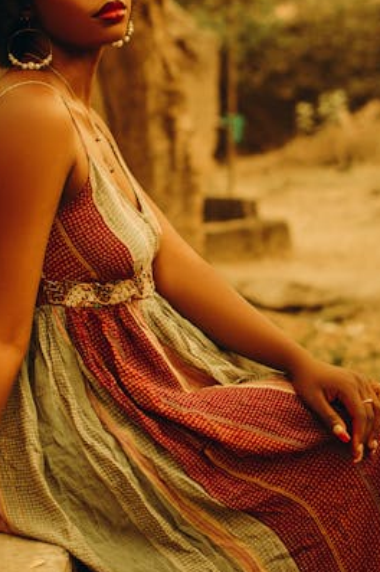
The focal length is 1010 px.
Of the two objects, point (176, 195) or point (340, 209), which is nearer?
point (176, 195)

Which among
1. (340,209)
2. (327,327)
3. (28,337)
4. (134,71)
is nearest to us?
(28,337)

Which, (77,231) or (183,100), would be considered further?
(183,100)

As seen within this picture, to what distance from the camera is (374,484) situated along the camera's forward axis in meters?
1.90

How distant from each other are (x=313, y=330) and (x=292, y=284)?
3.94ft

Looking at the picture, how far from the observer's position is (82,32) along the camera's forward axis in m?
2.01

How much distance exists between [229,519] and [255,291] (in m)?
5.46

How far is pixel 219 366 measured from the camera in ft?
7.02

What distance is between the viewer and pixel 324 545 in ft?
6.22

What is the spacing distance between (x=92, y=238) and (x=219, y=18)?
1631 centimetres

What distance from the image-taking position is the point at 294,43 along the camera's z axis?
18.6m

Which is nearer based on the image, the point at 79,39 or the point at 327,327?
the point at 79,39

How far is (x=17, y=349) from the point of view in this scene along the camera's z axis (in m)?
1.82

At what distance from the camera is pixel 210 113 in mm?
13361

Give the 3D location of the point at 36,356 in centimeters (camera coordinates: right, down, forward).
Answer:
(-30, 14, 200)

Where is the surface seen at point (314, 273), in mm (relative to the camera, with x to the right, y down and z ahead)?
(1077, -114, 8773)

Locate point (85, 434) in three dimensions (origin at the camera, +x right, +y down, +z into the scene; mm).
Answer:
(-199, 282, 1929)

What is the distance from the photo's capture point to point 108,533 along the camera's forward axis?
1.96 meters

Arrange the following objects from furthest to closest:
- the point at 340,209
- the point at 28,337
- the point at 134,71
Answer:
the point at 340,209
the point at 134,71
the point at 28,337

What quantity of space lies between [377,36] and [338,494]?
683 inches

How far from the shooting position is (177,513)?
1914 mm

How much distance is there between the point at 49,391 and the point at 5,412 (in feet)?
0.32

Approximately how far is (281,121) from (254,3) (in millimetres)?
2311
